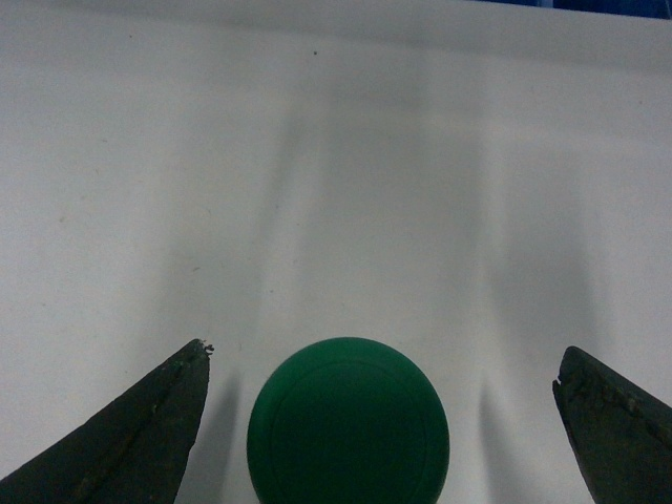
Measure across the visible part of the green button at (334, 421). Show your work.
Physical size ≈ 4.1 cm
Endpoints: (250, 421), (445, 421)
Size in the image = 445 - 250 = 195 px
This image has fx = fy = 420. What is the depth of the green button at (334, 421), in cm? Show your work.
Distance = focal length * physical size / size in the image = 420 * 4.1 / 195 = 8.8 cm
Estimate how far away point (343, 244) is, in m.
0.172
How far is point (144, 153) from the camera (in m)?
0.185
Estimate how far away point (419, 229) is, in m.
0.175
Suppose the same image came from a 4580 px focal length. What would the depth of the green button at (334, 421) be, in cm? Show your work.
Distance = focal length * physical size / size in the image = 4580 * 4.1 / 195 = 96.3 cm
